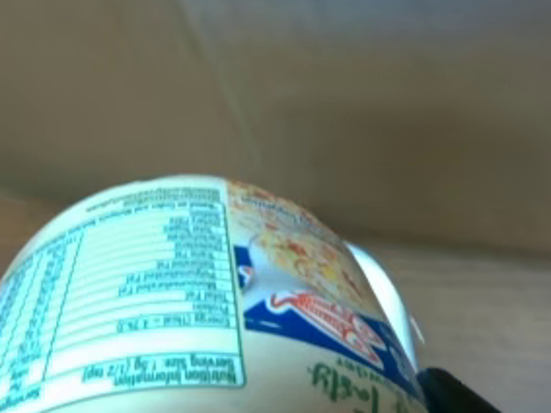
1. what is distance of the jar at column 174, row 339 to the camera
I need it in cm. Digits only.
6.5
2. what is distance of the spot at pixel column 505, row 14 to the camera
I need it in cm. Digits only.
17.1
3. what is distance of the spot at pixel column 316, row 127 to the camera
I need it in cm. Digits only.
24.0
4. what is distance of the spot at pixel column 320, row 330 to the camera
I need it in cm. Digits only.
7.0
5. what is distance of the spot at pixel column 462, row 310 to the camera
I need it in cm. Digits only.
26.5
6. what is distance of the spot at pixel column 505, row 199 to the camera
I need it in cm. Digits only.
24.6
